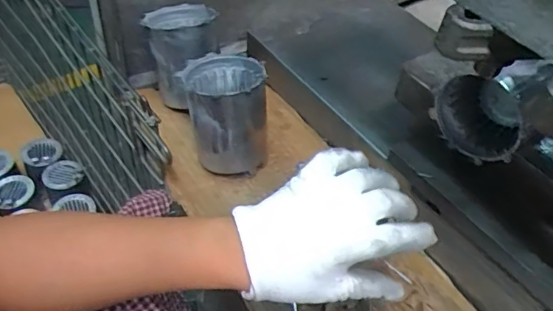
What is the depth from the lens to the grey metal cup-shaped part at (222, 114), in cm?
60.7
